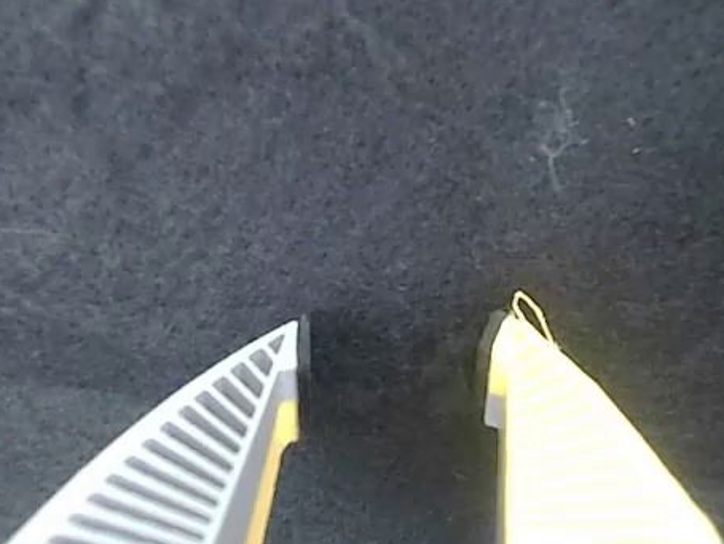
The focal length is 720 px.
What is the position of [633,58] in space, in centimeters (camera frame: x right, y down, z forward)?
(3.9, -3.0, 10.3)

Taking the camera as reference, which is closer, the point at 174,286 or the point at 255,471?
the point at 255,471

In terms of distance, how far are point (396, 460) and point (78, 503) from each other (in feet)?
0.190

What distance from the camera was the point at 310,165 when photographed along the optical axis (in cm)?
11.0

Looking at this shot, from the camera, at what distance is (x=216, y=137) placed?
10.9cm

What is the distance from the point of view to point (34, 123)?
109mm

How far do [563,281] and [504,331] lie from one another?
0.49 inches

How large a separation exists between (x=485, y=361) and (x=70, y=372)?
0.228 feet

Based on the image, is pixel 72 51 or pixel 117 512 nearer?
pixel 117 512

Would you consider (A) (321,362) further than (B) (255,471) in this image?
Yes

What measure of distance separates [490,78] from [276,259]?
43 mm

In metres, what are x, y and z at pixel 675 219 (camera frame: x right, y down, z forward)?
(0.047, -0.008, 0.111)

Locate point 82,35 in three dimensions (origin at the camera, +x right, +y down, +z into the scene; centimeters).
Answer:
(-4.1, -3.5, 10.4)

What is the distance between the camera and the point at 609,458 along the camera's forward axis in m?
0.090

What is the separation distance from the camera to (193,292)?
118mm

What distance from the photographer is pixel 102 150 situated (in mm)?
110

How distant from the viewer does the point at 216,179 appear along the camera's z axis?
0.111 metres

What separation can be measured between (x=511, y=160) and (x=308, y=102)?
31 mm

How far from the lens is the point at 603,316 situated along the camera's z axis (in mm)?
117

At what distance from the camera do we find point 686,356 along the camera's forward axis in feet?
0.389

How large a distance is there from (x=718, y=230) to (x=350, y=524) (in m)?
0.079
